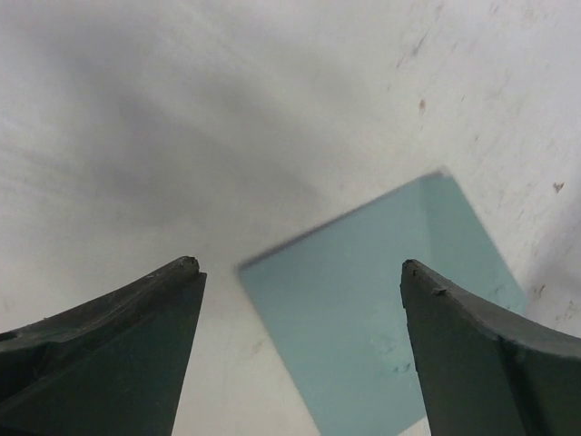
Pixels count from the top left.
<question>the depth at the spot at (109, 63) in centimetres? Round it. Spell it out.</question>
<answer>Fourteen centimetres.</answer>
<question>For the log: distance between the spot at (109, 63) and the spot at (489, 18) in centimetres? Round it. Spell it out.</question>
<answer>Seventeen centimetres.</answer>
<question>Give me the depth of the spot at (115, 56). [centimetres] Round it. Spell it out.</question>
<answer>Fourteen centimetres.</answer>
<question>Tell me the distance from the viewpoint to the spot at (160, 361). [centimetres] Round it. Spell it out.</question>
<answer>Eleven centimetres.</answer>
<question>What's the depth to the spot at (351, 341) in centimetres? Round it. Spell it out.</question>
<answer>Twenty-five centimetres.</answer>
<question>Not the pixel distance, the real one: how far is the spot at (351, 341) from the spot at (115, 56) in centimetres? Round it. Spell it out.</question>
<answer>Twenty centimetres.</answer>
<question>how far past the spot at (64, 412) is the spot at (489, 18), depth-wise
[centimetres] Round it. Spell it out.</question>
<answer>Twelve centimetres.</answer>
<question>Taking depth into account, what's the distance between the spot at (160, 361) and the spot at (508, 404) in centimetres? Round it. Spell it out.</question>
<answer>Nine centimetres.</answer>
